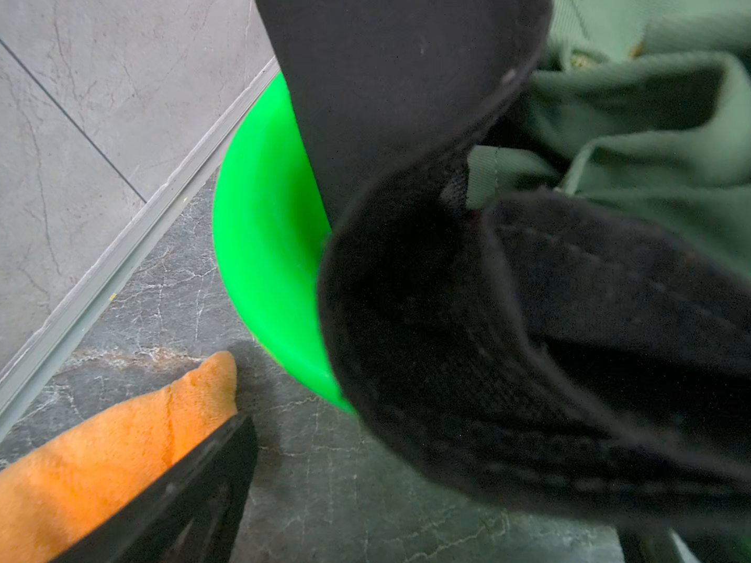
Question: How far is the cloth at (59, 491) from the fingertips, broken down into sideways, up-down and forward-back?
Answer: left 106mm, down 18mm and back 3mm

